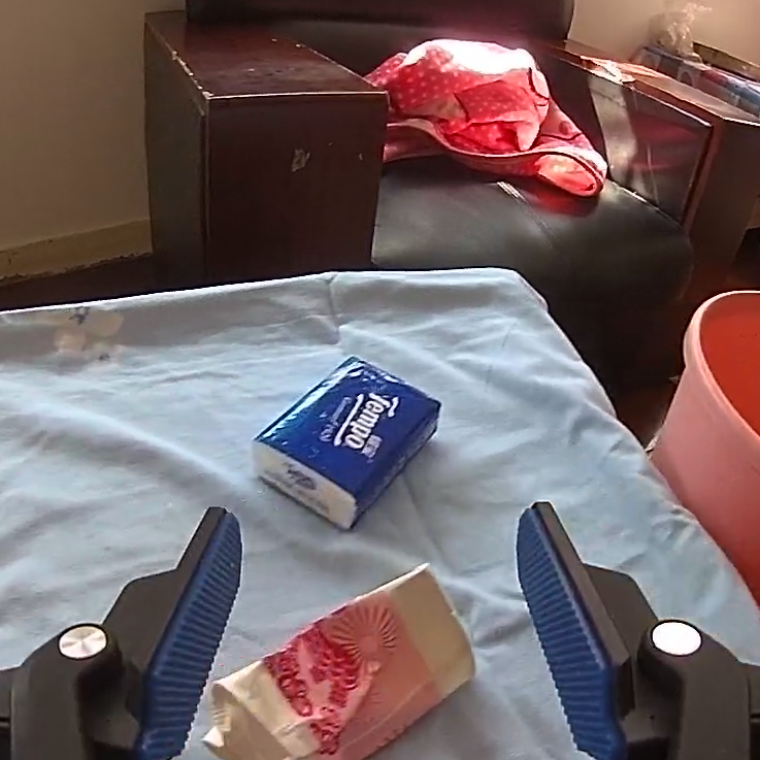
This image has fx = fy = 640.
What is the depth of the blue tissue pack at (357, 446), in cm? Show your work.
Real size ≈ 5.5 cm
Edge pixels: (301, 398), (393, 477)
Apparent size = √((393 - 301)² + (477 - 398)²) = 121 px
Distance = focal length × real size / apparent size = 640 × 5.5 / 121 = 29.1 cm
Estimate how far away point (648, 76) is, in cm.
98.6
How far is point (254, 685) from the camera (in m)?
0.16
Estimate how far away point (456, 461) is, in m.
0.30
